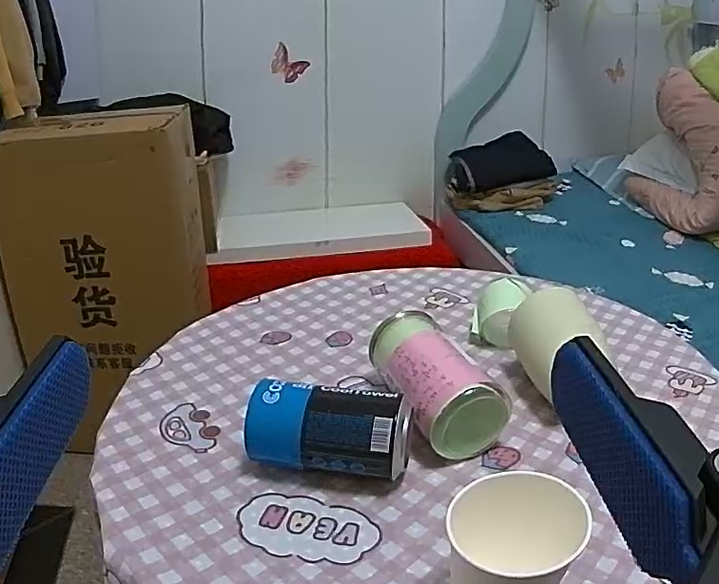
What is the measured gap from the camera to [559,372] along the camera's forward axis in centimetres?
11.6

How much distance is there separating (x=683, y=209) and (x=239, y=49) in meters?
1.451

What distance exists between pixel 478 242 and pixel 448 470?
1299 millimetres

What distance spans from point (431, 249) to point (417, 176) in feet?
1.317

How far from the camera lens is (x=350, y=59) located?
5.821 ft

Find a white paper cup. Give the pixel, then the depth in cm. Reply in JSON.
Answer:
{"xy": [515, 554], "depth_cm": 30.3}

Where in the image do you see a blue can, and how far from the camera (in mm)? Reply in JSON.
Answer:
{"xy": [325, 427], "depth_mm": 396}

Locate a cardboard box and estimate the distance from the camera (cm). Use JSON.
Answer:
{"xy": [97, 249], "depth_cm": 116.2}

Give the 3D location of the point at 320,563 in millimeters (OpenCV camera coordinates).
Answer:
(-22, 178, 350)

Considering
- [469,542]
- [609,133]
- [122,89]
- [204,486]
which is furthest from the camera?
[609,133]

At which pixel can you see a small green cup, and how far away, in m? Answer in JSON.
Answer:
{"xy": [498, 308], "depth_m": 0.561}

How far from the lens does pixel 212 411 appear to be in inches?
19.59

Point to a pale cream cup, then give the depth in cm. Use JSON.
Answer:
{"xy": [549, 332], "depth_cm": 47.9}

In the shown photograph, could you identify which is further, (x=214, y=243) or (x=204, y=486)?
(x=214, y=243)

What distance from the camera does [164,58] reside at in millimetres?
1653

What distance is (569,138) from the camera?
2025mm

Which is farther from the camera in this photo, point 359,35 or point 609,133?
point 609,133

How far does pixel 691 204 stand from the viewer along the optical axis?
1.490 m

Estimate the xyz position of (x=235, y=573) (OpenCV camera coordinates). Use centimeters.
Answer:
(-7.4, 18.4, 34.0)

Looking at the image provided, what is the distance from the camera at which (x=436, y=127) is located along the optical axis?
192.8 centimetres

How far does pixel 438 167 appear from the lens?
1962mm

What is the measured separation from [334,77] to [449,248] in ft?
2.169

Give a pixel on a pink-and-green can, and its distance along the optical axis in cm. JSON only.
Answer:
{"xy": [439, 382], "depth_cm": 42.9}
